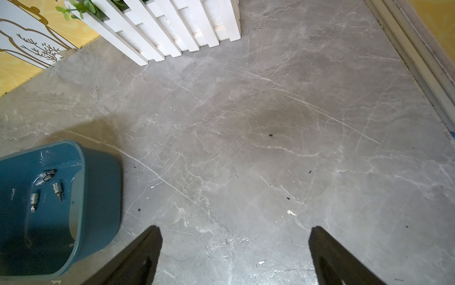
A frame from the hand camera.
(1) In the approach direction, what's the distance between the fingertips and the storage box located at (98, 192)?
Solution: 0.107 meters
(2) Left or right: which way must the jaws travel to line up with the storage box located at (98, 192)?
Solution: left
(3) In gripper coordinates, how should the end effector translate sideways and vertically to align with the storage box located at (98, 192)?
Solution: 0.189 meters left, 0.069 meters down
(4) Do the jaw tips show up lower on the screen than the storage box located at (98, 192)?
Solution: yes
